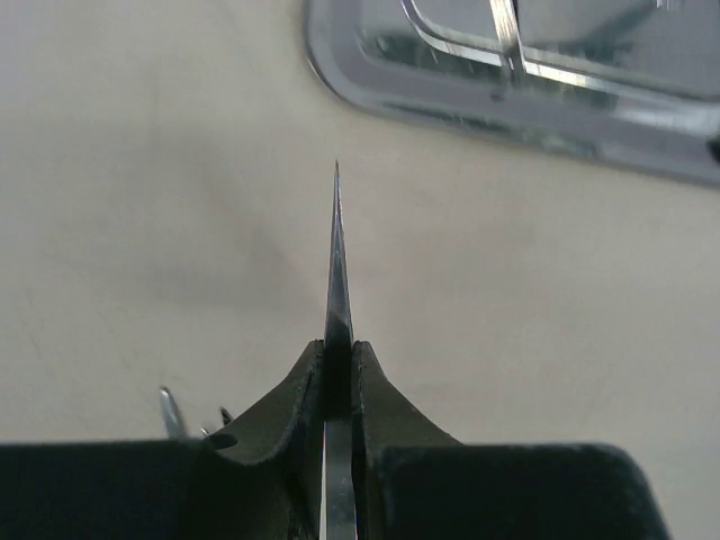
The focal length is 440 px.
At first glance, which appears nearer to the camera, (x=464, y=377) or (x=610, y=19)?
(x=610, y=19)

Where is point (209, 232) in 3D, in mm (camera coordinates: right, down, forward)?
(-71, -19, 198)

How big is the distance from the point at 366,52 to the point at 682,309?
0.665 feet

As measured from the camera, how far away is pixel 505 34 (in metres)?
0.182

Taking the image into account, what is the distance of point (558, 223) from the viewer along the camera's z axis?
0.208 meters

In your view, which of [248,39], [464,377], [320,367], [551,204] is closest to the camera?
[320,367]

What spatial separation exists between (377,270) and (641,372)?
156 millimetres

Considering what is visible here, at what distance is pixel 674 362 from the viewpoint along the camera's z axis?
9.21 inches

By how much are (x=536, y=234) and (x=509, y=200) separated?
22 mm

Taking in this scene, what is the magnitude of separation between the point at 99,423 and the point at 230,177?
5.72 inches

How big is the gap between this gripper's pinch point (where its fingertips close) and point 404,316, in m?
0.073

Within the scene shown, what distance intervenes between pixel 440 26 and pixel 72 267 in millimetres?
193

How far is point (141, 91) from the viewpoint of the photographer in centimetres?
18.0

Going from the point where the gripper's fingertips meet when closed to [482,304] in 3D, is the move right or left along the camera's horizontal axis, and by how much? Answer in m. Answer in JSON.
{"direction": "right", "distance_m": 0.065}

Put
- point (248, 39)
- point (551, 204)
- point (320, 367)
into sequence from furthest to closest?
1. point (551, 204)
2. point (248, 39)
3. point (320, 367)

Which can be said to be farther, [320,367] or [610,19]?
[610,19]

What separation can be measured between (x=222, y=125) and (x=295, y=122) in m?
0.031

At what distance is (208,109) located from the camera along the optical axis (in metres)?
0.184

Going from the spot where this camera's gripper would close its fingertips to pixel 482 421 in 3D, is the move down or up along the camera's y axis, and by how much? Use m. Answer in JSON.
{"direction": "down", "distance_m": 0.055}

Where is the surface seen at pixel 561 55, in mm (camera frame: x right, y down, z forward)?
(83, -93, 185)

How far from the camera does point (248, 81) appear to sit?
0.182 m

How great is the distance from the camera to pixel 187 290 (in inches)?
8.06

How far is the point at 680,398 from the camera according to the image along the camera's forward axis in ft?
0.790

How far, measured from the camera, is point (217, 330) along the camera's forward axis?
0.211 m

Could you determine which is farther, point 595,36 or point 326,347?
point 595,36

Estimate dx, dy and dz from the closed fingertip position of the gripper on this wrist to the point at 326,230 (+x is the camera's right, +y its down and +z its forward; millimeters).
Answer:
(-10, -44, 53)

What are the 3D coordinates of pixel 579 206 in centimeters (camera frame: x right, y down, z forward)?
(10.0, -3.2, 20.6)
